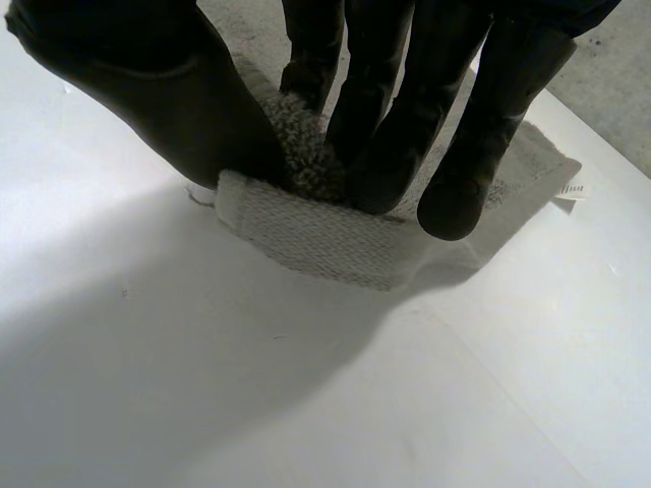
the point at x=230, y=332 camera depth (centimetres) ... 12
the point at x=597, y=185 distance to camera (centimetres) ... 40
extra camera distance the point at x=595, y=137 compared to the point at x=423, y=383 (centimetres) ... 39
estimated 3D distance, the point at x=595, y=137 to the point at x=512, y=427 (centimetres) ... 53
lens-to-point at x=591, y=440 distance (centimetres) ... 17
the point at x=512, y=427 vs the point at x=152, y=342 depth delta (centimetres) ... 4
